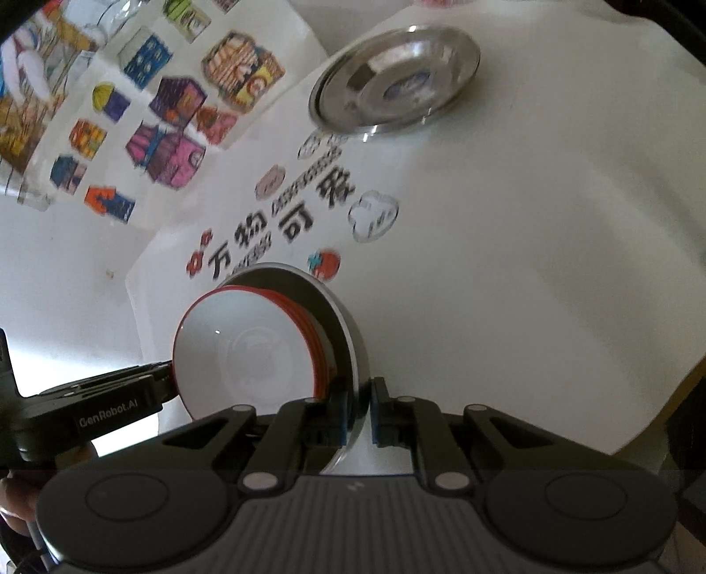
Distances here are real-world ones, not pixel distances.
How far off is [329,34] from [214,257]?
0.318m

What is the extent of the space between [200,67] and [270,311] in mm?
341

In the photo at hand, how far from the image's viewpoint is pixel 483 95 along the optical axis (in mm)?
224

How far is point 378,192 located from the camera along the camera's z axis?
250 millimetres

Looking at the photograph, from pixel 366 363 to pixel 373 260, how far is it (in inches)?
4.20

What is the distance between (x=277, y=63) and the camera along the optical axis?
313mm

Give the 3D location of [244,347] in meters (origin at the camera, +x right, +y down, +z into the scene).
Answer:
(-0.054, 0.019, 0.149)

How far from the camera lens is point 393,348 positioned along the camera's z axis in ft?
0.708

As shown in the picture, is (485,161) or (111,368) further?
(111,368)

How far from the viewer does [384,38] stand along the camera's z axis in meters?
0.257

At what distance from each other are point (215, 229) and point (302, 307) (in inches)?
9.83

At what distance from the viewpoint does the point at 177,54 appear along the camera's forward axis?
0.243m

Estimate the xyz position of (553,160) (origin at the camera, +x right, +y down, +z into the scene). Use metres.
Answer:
(0.142, -0.106, 0.187)

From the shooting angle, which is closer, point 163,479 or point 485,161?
point 163,479

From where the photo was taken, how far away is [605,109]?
16.9cm

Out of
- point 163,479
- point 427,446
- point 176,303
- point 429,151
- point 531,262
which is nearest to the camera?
point 163,479

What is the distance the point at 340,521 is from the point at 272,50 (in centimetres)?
43.9

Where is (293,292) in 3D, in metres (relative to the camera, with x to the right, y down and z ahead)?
(-0.030, -0.007, 0.154)

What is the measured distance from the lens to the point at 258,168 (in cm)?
33.2

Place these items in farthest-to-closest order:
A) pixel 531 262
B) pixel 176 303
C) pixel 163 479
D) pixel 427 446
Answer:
1. pixel 176 303
2. pixel 531 262
3. pixel 427 446
4. pixel 163 479

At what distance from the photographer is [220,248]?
32.6 cm

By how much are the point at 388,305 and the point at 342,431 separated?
134 mm

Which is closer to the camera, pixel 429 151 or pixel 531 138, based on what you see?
pixel 531 138
